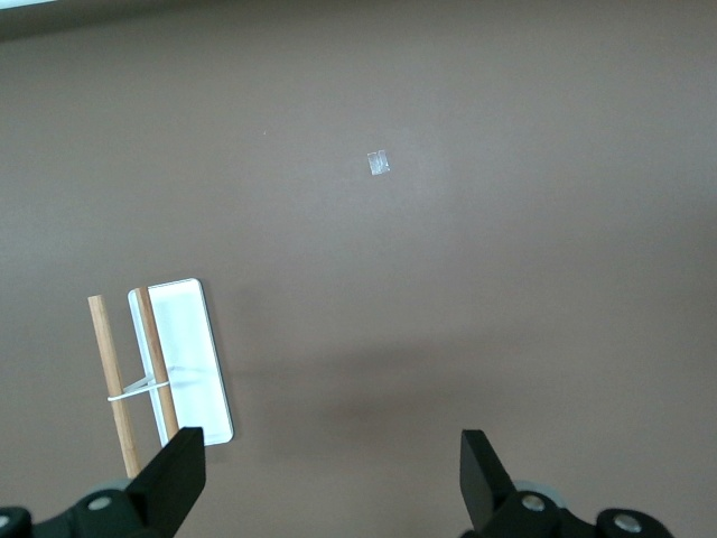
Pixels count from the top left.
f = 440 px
### what depth is point <235, 138> at
Answer in a sentence.
The camera is 598 mm from point <235, 138>.

### between point <171, 454> and point <499, 398> which is further from camera
Answer in a sentence.
It would be point <499, 398>.

### What's the distance from my viewpoint to point <286, 184>? Answer in a sentence.
Its depth is about 599 mm.

### need distance point <499, 398> to point <171, 454>
Tell me briefly.
Somewhere around 551 mm.

### For the log: distance between point <20, 326> and point <286, 184>? Tell me briefly.
Close to 446 mm.

### What is the distance between point <277, 355> and point <235, 138>, measured point to point? Tell me briefly.
Estimated: 309 mm.

### what depth is point <277, 355> at
Tell me briefly.
616 mm or so.

